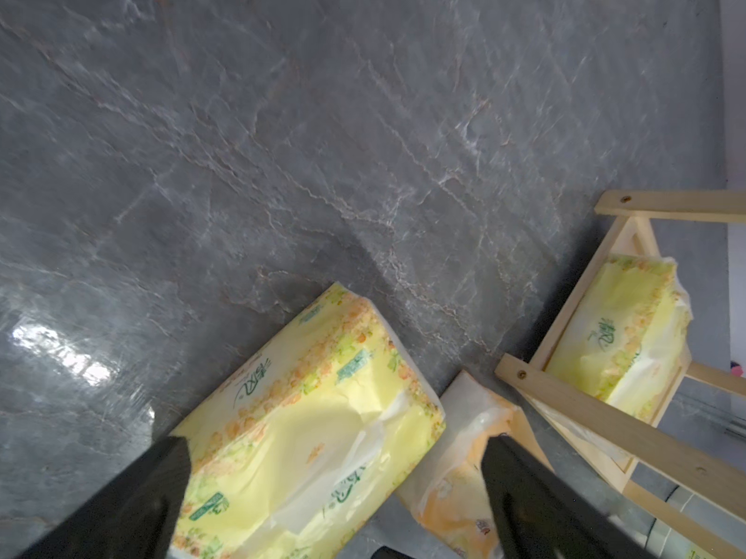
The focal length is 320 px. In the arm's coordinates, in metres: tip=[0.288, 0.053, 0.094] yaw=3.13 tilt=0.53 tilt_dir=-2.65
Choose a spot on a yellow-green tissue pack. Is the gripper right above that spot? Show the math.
Yellow-green tissue pack: at (312, 433)
Going straight down, the gripper lands at: (279, 375)
Offset right in the image ~ 0.010 m
Offset up in the image ~ -0.025 m
Image right, in the arm's axes = (cos(yaw), sin(yaw)) = (cos(3.13), sin(3.13)) = (-1.000, 0.012)
Image up, in the arm's axes = (-sin(yaw), cos(yaw)) = (-0.012, -1.000)
Move = offset right * image right + offset up * image up = 0.010 * (-1.000, 0.012) + (-0.025) * (-0.012, -1.000) = (-0.010, 0.025) m
Target = tip + move = (0.288, 0.053) + (-0.010, 0.025) = (0.278, 0.078) m
Length of the move = sqrt((-0.010)**2 + 0.025**2) = 0.027 m
Lined up (within 0.02 m)? 0.027 >= 0.02, so no
